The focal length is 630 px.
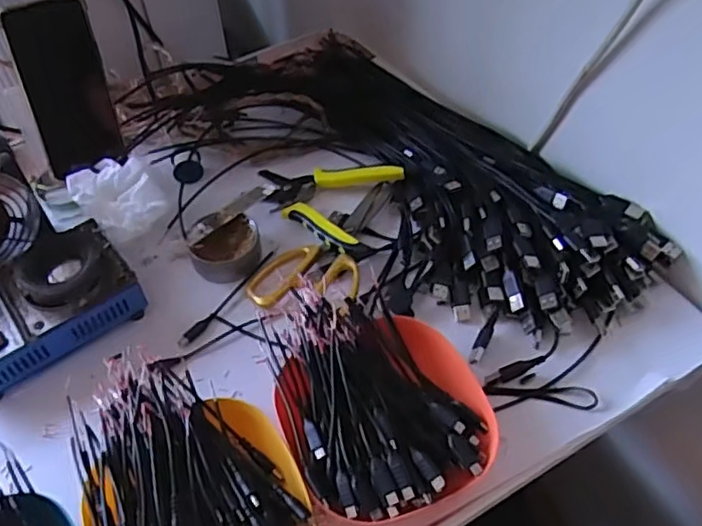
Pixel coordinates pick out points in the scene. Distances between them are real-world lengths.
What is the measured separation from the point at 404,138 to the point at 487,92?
115 mm

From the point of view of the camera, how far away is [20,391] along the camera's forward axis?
486mm

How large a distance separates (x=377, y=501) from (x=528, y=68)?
0.432 meters

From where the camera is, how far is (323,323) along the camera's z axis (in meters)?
0.457

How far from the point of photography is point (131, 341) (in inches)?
20.31

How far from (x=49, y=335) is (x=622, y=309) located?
0.450 meters

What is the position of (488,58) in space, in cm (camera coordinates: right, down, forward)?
(13.9, -20.8, 65.3)

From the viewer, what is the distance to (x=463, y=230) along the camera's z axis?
0.545 meters

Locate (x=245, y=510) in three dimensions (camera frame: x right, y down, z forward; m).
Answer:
(-0.065, 0.153, 0.388)

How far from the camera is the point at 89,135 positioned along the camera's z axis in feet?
1.987

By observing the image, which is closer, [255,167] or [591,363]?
[591,363]

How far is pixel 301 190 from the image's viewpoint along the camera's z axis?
1.989 feet

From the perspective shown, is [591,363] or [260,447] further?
[591,363]

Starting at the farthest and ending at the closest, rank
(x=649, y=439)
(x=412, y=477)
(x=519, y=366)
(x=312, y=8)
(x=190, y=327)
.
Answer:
(x=312, y=8), (x=649, y=439), (x=190, y=327), (x=519, y=366), (x=412, y=477)

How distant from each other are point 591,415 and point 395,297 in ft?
0.550

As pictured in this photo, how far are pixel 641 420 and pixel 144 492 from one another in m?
0.516

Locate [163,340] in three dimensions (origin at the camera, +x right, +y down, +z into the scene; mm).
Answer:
(-154, 63, 514)

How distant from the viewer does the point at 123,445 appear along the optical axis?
413 millimetres

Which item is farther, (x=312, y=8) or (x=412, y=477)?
(x=312, y=8)

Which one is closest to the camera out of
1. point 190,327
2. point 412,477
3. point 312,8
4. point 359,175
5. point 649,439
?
point 412,477

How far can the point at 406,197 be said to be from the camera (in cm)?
58.2

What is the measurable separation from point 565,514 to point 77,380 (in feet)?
2.243

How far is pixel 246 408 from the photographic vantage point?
44.1 cm
